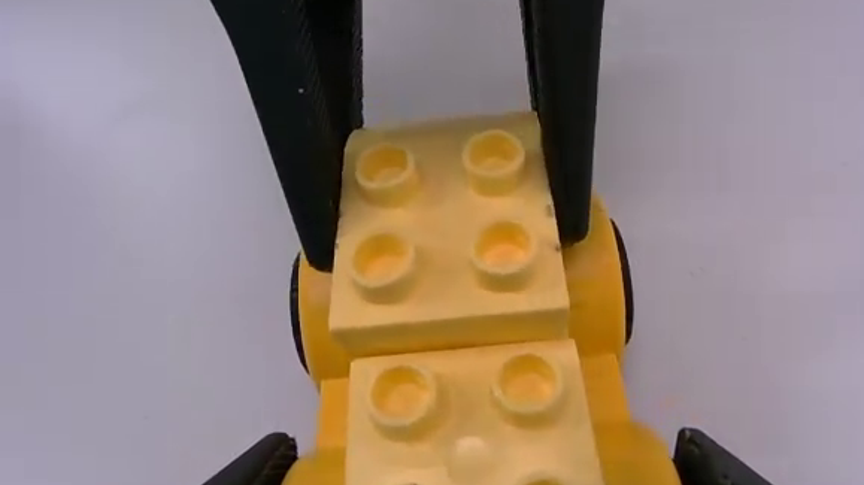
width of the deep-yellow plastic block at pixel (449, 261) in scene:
3.1 centimetres
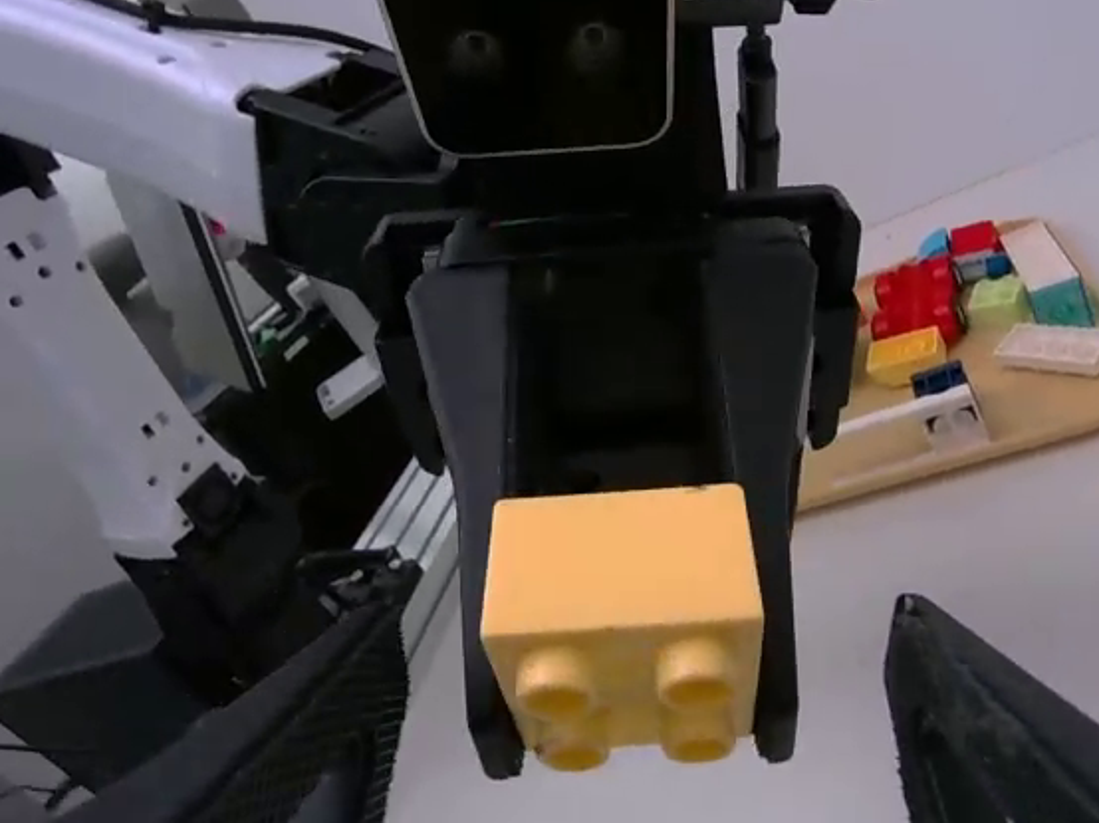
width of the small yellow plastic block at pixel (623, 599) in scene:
3.0 centimetres
